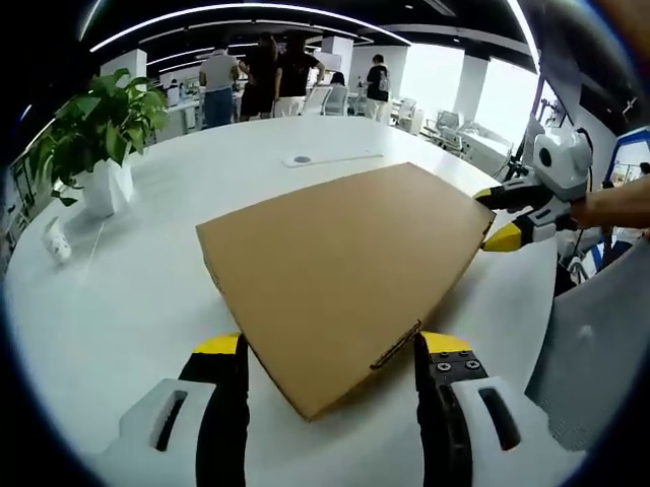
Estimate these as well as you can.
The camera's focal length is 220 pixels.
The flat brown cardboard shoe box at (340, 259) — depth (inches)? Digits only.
5.2
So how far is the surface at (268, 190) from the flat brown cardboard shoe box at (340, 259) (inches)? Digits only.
11.3
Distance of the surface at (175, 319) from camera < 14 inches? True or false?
True
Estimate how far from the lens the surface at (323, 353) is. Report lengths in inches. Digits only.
3.5
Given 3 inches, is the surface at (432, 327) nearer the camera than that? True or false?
False
